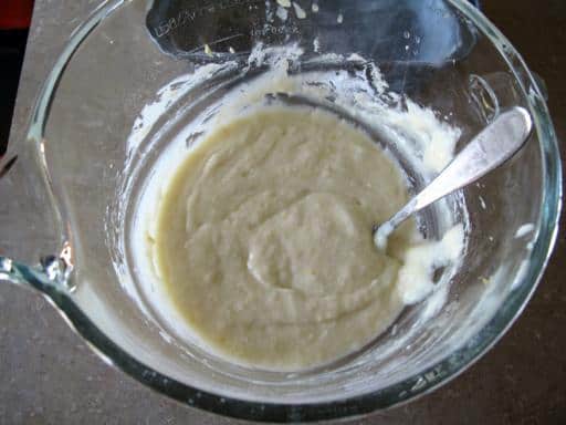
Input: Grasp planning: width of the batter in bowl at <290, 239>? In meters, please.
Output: 0.135 meters
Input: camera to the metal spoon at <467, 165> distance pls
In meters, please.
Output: 0.400 meters
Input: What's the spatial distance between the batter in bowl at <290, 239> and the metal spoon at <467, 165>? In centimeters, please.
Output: 8.7 centimeters
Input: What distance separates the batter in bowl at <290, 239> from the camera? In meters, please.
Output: 0.425 meters
